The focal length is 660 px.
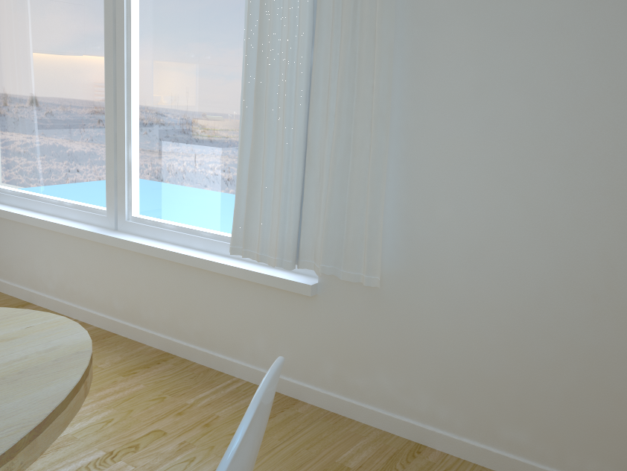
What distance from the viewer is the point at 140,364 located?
3234mm

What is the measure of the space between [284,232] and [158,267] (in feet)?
3.16

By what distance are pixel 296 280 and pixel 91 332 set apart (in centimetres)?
143

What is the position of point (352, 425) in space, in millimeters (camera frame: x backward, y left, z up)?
(-2717, -161, -776)

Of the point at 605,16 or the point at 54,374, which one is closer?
the point at 54,374

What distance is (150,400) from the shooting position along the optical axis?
9.43ft

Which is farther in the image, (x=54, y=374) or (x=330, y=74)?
(x=330, y=74)

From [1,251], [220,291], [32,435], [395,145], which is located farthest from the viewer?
[1,251]

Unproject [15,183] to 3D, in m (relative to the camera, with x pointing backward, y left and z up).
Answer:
(-4.13, 1.84, 0.32)

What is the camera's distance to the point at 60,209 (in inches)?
151

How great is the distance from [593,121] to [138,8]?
90.1 inches

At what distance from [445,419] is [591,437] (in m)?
0.54

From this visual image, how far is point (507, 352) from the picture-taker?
92.0 inches

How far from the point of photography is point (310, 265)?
8.77ft

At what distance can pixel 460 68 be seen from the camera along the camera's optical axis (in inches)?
89.5

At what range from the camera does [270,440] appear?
2.59 m

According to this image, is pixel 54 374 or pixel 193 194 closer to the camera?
pixel 54 374

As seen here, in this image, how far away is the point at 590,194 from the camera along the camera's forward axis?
6.85 ft

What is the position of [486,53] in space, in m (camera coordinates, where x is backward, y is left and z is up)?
(-2.21, -0.59, 0.62)

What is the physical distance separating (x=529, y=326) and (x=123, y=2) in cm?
247

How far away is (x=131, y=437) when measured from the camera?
258cm

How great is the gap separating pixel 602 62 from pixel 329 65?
3.22ft

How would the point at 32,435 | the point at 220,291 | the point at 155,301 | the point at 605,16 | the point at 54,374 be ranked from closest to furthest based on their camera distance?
1. the point at 32,435
2. the point at 54,374
3. the point at 605,16
4. the point at 220,291
5. the point at 155,301
